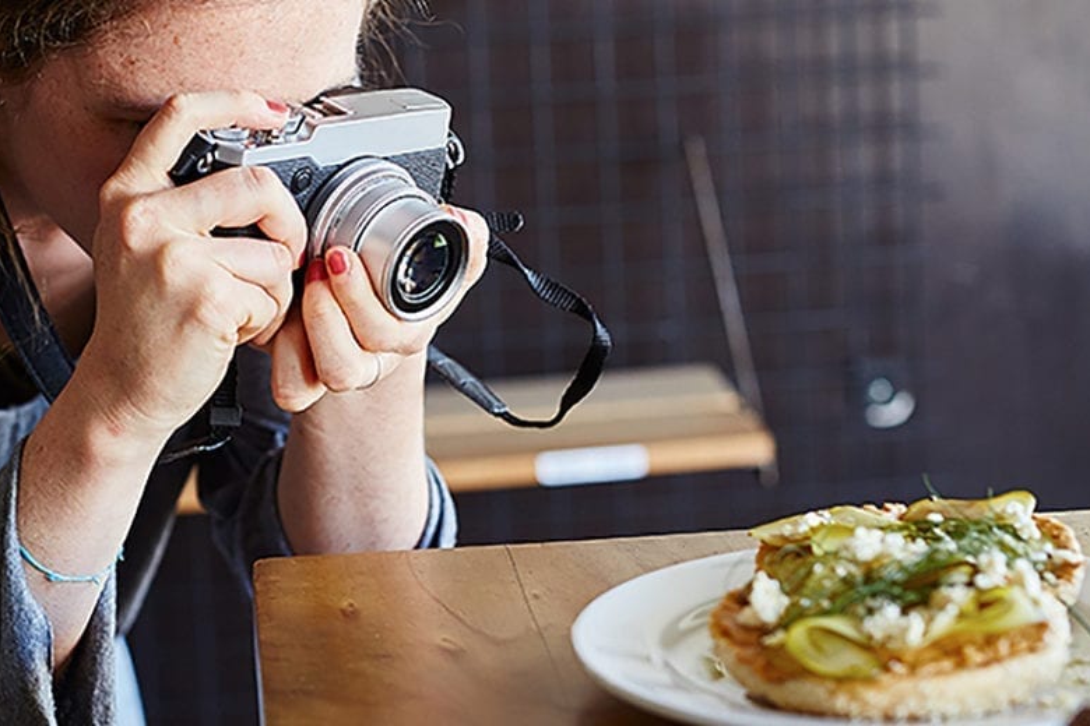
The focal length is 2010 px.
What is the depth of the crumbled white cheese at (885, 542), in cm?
73.9
